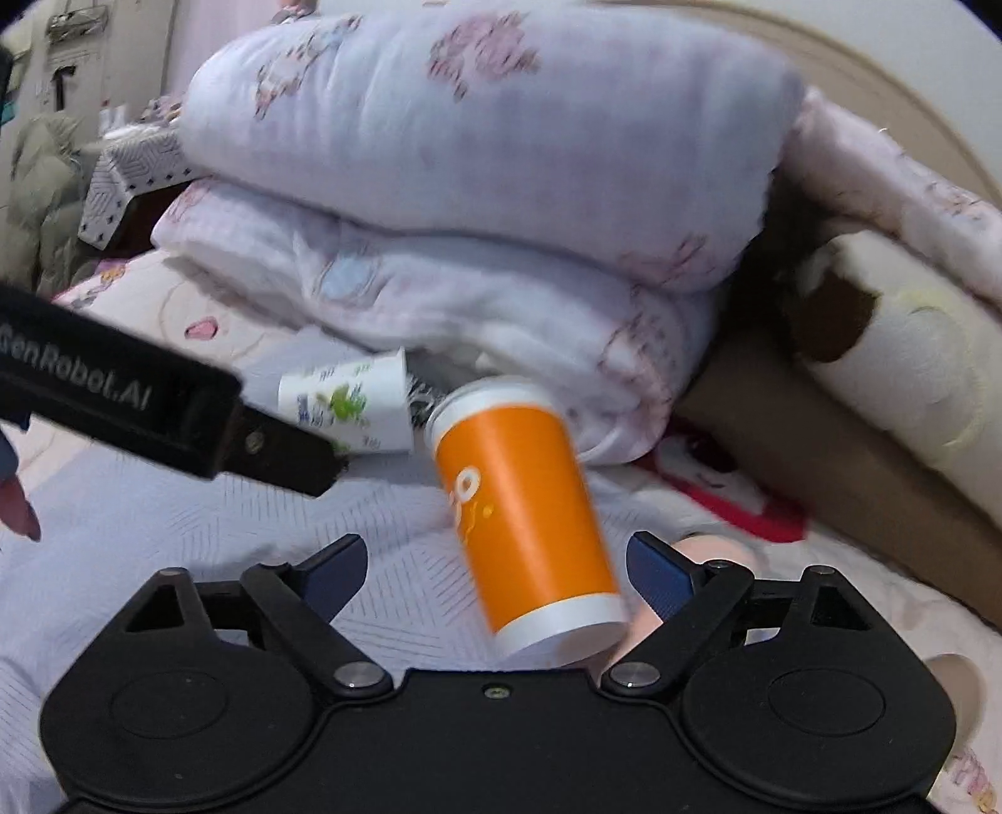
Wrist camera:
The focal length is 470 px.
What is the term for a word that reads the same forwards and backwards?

A palindrome

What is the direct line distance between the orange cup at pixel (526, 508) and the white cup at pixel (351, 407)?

Approx. 4.8 in

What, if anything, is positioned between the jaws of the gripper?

An orange and white cup

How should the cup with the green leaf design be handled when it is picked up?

It should be grasped gently around its sides, so that its wall is not crushed.

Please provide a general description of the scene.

A black gripper is positioned over a bed covered with a pale, line-patterned sheet, and cups are lying or tilted on the bedding. Folded, light-coloured quilts with printed designs are stacked behind them. Part of another black device, bearing white lettering, extends into view from the left.

